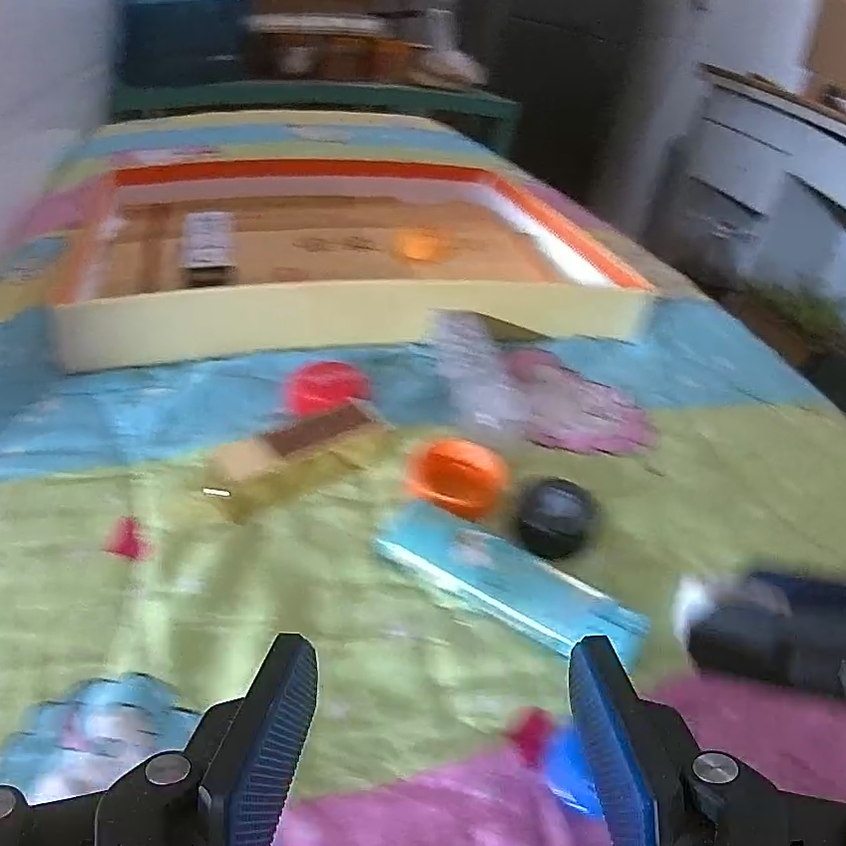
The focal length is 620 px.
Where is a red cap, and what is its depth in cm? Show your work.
Pixel: (328, 384)
Edges: (286, 396), (364, 375)
Apparent size = sqrt((364 - 286)^2 + (396 - 375)^2) = 81 px
True size ≈ 3.2 cm
Depth = focal length * true size / apparent size = 620 * 3.2 / 81 = 24.5 cm
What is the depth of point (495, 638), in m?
0.175
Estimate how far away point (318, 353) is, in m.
0.264
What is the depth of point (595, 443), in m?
0.254
